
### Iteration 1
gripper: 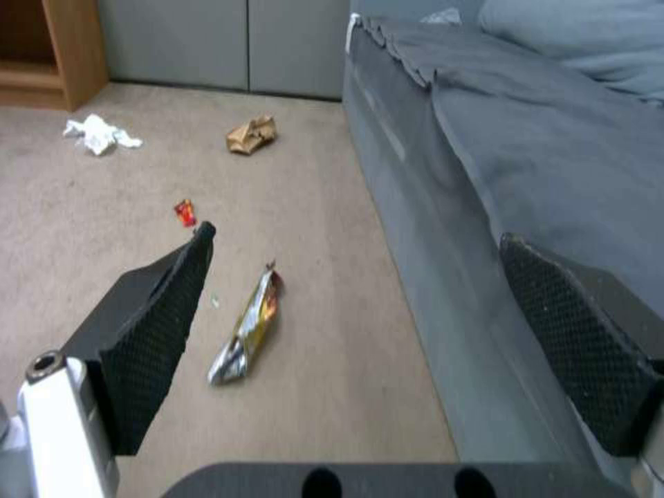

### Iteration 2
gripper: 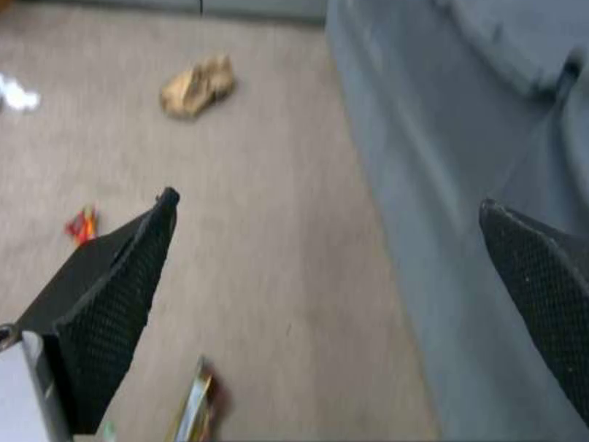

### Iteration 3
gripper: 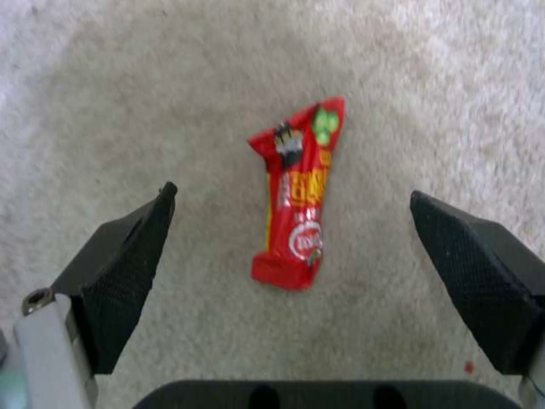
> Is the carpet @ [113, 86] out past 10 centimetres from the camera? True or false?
True.
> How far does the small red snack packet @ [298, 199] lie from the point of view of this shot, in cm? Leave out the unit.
13.2
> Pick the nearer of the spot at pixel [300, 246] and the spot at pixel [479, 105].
spot at pixel [300, 246]
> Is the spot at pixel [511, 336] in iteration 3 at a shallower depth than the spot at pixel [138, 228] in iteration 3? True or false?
True.
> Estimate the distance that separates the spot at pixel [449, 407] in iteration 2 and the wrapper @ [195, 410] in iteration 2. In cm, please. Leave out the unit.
25.5
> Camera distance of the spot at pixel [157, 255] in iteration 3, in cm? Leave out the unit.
10.8
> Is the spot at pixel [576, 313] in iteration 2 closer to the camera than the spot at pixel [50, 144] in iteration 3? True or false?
True.
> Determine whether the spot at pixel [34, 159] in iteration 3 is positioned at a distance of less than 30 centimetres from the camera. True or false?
True.
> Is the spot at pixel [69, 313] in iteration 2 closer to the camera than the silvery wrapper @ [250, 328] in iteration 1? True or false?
True.
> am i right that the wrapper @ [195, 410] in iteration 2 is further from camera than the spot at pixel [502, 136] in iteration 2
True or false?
True.
